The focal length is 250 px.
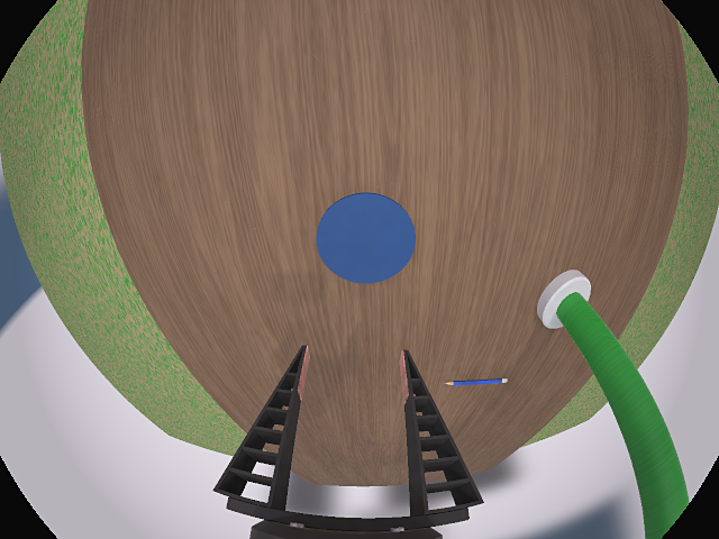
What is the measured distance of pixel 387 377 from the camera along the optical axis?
35.7 cm

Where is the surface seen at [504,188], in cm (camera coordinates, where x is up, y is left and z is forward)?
(7.8, -13.9, 20.4)

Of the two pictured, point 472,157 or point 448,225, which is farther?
point 448,225

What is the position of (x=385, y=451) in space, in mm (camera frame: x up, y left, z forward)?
(-505, -73, 567)

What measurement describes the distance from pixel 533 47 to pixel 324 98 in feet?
0.668

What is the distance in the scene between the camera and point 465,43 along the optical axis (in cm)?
13.6

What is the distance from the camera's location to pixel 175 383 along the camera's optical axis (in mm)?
1940

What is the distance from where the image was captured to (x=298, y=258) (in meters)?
0.250

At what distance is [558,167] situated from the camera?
0.186m

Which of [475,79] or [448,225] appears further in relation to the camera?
[448,225]

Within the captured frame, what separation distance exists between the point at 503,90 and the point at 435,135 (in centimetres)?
8.2

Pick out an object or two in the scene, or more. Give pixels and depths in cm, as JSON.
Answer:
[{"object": "pencil", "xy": [476, 382], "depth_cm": 36.1}, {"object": "coaster", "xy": [365, 238], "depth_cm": 23.3}]

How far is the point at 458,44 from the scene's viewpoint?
0.138 meters

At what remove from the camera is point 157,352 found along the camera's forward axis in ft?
5.448

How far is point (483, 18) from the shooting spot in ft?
0.390

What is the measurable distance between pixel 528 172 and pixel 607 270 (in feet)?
0.771

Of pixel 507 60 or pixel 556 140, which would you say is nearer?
pixel 507 60

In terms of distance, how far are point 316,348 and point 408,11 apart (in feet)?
1.263
